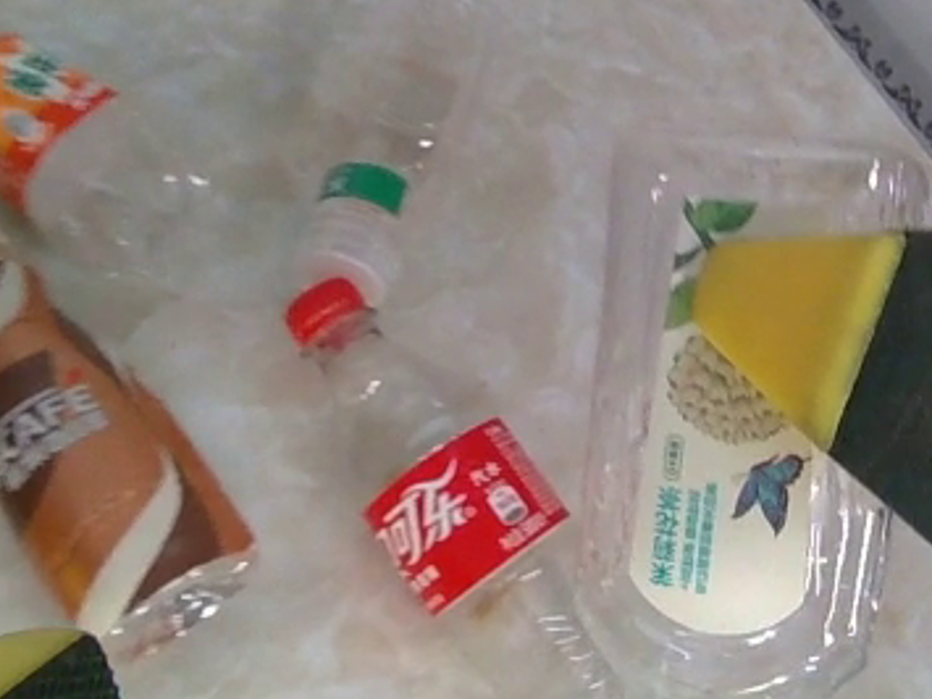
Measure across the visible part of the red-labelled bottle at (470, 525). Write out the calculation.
Real size ≈ 6.1 cm
Endpoints: (400, 576), (543, 474)
Apparent size = √((543 − 400)² + (576 − 474)²) = 176 px
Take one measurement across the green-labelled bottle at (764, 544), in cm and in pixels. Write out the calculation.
Real size ≈ 5.6 cm
Endpoints: (584, 528), (885, 555)
Apparent size = √((885 − 584)² + (555 − 528)²) = 302 px
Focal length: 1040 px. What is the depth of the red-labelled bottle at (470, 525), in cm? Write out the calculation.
Depth = focal length × real size / apparent size = 1040 × 6.1 / 176 = 36.0 cm
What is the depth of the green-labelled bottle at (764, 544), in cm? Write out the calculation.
Depth = focal length × real size / apparent size = 1040 × 5.6 / 302 = 19.3 cm
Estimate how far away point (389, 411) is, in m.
0.37
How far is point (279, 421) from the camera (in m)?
0.40
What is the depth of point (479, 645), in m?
0.39
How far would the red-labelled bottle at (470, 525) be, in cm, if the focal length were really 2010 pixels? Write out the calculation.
Depth = focal length × real size / apparent size = 2010 × 6.1 / 176 = 69.7 cm
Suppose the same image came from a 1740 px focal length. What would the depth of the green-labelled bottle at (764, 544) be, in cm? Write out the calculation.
Depth = focal length × real size / apparent size = 1740 × 5.6 / 302 = 32.3 cm
